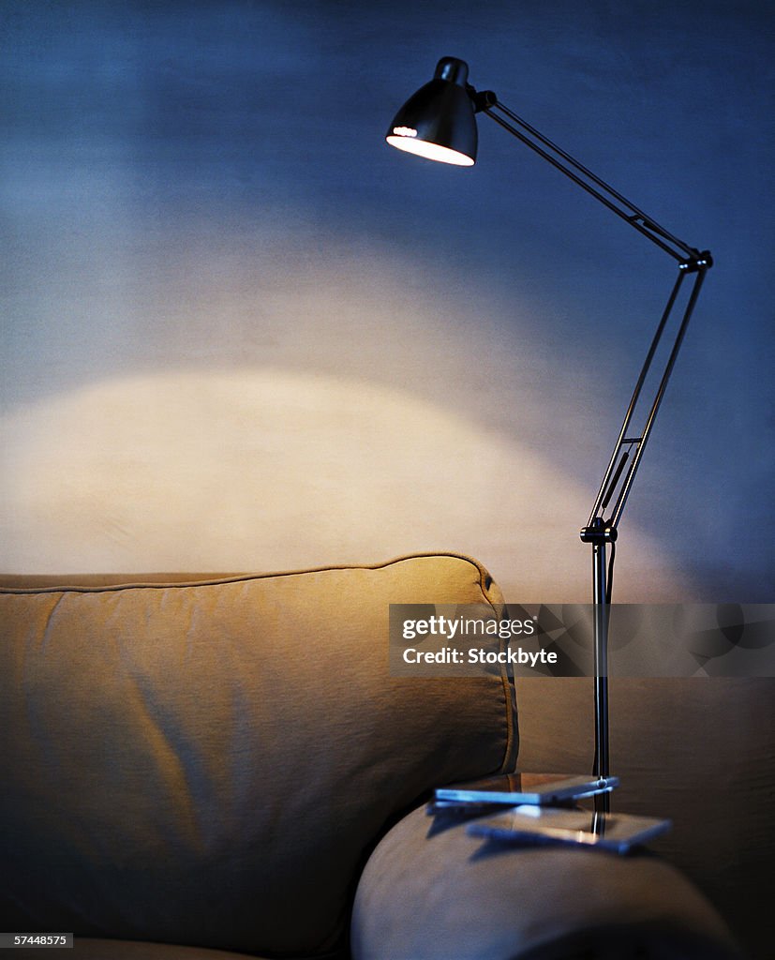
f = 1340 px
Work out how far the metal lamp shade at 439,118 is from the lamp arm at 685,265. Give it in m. 0.43 m
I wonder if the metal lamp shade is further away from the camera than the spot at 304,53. No
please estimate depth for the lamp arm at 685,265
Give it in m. 1.96 m
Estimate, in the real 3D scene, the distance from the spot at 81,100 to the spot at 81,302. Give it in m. 0.36 m
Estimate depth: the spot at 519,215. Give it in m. 2.31 m
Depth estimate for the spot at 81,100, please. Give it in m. 2.35 m
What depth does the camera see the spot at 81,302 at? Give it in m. 2.34 m
